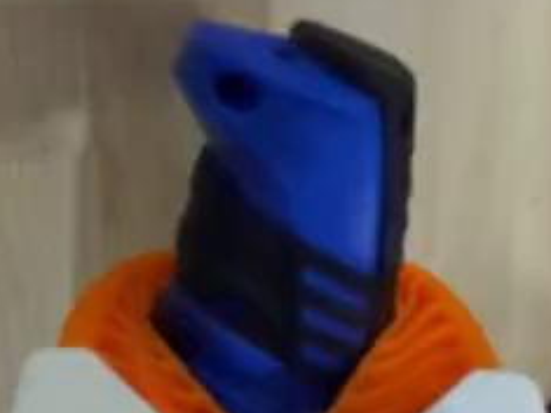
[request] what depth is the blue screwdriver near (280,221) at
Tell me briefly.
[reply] 15.3 centimetres or so.
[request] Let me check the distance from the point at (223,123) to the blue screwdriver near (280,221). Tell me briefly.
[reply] About 2.0 centimetres, straight-line.
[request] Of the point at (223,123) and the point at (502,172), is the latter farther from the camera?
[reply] yes
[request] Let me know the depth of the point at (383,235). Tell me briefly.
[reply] Somewhere near 15.4 centimetres.
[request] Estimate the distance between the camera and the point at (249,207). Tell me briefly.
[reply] Looks like 15.5 centimetres.
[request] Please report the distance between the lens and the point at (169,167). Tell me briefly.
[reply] Close to 30.9 centimetres.
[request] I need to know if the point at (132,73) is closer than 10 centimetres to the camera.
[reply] no
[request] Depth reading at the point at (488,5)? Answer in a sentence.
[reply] It's roughly 35.5 centimetres from the lens.
